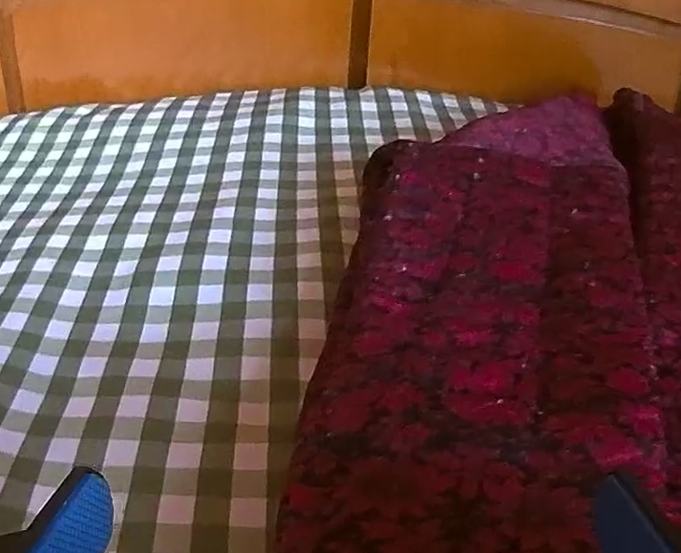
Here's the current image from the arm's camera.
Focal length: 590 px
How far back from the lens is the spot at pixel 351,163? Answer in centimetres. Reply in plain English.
44.1cm, roughly.
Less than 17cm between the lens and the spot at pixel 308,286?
No
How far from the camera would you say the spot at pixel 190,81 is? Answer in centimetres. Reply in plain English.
It's 53.5cm away.
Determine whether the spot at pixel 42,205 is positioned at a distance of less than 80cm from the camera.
Yes
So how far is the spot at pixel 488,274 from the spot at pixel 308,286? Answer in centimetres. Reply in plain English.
11.1cm or so.
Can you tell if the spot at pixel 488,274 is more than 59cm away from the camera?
No
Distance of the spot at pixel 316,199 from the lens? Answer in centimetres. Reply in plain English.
40.1cm or so.
